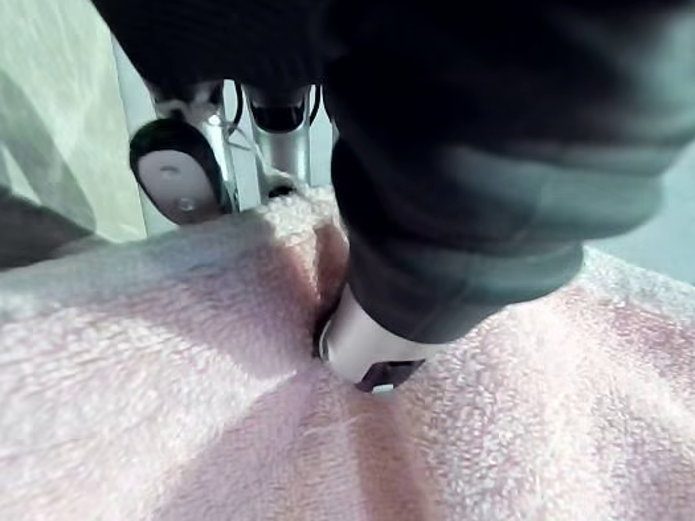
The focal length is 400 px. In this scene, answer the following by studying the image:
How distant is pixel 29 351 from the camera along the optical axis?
9.5 centimetres

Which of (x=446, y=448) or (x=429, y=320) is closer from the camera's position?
(x=429, y=320)

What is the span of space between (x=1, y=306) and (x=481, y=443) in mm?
116

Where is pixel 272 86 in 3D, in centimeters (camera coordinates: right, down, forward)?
(-1.5, -3.4, 7.9)

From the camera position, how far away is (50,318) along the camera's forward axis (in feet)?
0.315

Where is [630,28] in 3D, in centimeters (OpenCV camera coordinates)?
(2.8, -2.3, 3.9)

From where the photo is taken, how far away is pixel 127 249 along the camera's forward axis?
3.79 inches

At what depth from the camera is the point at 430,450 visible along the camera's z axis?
0.291ft

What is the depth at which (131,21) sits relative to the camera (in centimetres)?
6.2

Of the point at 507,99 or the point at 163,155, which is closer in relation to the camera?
the point at 507,99

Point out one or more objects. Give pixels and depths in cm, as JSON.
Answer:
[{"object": "pink cloth", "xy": [105, 417], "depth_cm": 9.7}]

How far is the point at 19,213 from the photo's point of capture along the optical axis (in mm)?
100

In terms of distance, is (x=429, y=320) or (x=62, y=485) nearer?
(x=429, y=320)

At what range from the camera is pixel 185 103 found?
0.289ft

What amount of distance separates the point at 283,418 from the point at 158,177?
2.56 inches

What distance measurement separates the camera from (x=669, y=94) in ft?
0.139

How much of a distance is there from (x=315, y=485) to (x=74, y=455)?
5.9 cm
